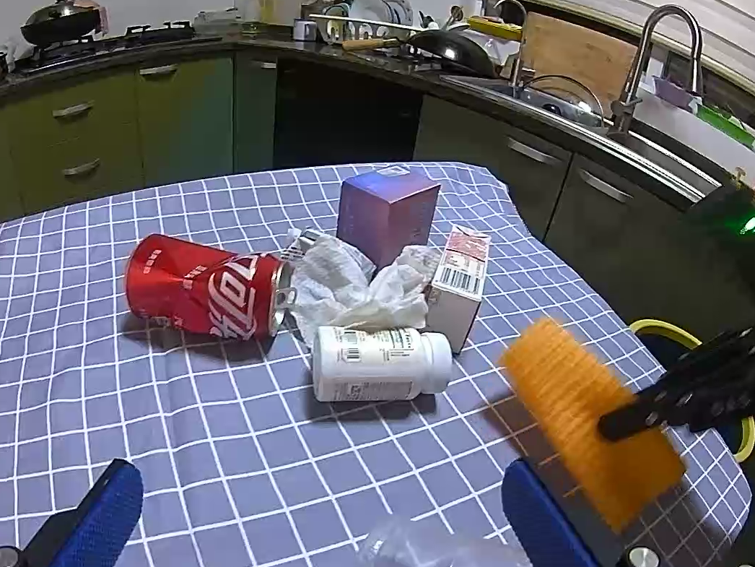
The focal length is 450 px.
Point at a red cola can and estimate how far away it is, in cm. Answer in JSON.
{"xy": [206, 287], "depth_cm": 28.5}
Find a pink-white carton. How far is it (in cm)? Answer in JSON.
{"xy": [458, 287], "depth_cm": 30.4}
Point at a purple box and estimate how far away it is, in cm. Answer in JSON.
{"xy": [387, 214], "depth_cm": 34.9}
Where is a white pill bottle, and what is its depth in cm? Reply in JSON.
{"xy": [379, 364], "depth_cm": 26.2}
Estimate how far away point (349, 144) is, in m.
1.21
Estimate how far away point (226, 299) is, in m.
0.28
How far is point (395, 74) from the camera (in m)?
0.97
